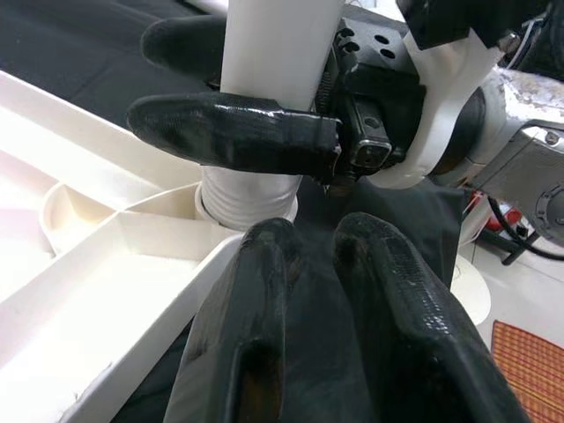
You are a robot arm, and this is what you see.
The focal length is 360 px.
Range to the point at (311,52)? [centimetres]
around 10.9 cm

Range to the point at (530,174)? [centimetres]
around 14.9 cm

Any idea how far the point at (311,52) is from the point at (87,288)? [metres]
around 0.137 m

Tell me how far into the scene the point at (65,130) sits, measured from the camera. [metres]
around 0.225 m

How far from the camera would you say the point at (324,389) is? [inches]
around 6.0 in

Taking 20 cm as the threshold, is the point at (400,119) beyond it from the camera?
no

